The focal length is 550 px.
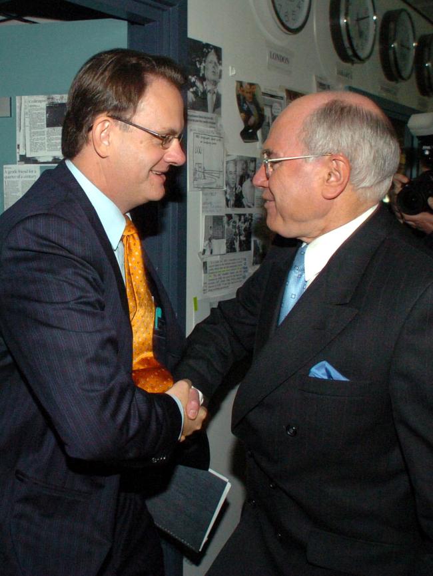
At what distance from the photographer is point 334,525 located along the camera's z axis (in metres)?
1.37

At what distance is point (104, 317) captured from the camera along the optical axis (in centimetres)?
128

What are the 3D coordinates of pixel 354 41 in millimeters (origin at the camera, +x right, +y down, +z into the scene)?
(843, -1513, 3400)

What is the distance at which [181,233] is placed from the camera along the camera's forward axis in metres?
2.26

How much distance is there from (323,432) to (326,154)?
71 centimetres

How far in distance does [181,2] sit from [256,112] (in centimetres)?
67

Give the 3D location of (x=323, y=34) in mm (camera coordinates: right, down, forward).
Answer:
(610, -1447, 3168)

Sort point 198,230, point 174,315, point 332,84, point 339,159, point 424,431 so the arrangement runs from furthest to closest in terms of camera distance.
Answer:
point 332,84 → point 198,230 → point 174,315 → point 339,159 → point 424,431

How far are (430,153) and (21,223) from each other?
219cm

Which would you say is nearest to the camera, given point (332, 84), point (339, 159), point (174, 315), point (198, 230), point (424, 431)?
point (424, 431)

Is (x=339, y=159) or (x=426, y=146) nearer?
(x=339, y=159)

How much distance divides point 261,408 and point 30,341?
0.62 metres

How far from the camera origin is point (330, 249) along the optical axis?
153 cm

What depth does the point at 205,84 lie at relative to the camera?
2.30 m

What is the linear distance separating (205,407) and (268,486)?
369 mm

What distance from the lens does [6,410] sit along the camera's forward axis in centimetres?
137

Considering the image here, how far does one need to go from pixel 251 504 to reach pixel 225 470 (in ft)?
3.59

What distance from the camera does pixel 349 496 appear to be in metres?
1.35

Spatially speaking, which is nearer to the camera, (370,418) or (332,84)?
(370,418)

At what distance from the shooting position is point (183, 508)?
1.96 metres

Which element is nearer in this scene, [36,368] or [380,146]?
[36,368]

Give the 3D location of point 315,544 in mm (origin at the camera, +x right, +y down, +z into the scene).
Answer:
(247, 641, 1385)

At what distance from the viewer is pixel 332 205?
4.92 ft
